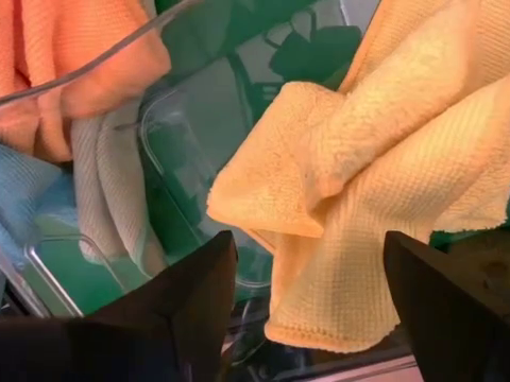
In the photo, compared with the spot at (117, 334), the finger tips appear higher.
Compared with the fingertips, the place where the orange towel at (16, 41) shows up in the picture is higher.
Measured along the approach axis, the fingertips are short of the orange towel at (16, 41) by 6.2 cm.
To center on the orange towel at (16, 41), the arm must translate left.
